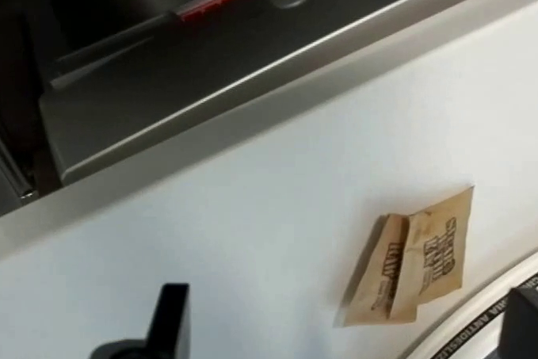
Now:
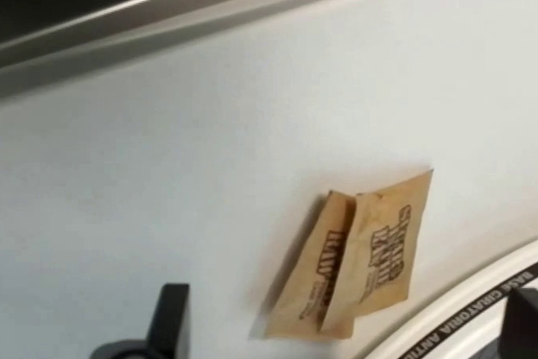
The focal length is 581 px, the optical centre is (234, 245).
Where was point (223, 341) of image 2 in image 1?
[312, 329]
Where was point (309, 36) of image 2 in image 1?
[363, 106]
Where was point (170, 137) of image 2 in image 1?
[266, 190]
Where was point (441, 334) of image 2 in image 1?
[490, 314]
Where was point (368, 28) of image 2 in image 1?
[409, 92]
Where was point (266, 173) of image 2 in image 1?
[337, 206]
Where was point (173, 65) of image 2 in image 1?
[265, 142]
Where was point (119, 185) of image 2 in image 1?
[232, 227]
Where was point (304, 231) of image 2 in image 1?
[370, 243]
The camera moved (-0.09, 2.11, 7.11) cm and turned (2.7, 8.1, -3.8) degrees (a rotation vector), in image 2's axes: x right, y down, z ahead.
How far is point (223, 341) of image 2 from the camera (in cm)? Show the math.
Same point in image 1: (312, 329)
Lens distortion: small
Without the rotation = (312, 329) rotated by (-2.7, -8.1, 3.8) degrees = (223, 359)
Disparity in y = 359 - 341 = 18 px
Pixels from centre = 359 - 245 = 114 px
Depth = (focal length * move down - pixels from centre * move ahead) / disparity = (581 * 2.11 - 114 * 7.11) / 18 = (1225.91 - 810.54) / 18 = 415.37 / 18 = 23.1 cm
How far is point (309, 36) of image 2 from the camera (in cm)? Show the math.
Same point in image 1: (363, 106)
Lens distortion: small
Without the rotation = (363, 106) rotated by (-2.7, -8.1, 3.8) degrees = (286, 143)
Disparity in y = 143 - 36 = 107 px
Pixels from centre = 143 - 245 = -102 px
Depth = (focal length * move down - pixels from centre * move ahead) / disparity = (581 * 2.11 - (-102) * 7.11) / 107 = (1225.91 - (-725.22)) / 107 = 1951.13 / 107 = 18.2 cm
